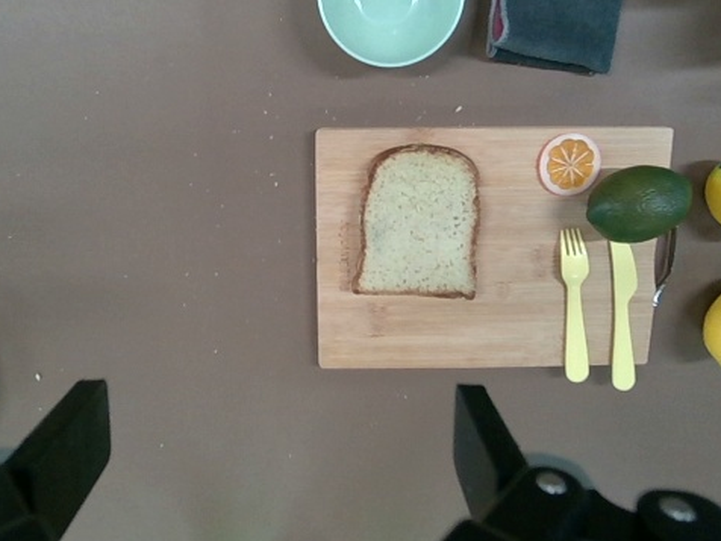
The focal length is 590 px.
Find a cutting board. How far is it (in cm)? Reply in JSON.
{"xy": [512, 325], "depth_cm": 57.5}
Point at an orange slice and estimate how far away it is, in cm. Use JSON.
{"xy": [570, 162], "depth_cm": 53.6}
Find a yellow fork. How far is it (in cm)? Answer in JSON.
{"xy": [570, 238], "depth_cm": 55.2}
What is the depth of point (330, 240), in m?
0.56
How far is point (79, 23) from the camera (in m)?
0.54
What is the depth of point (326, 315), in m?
0.57
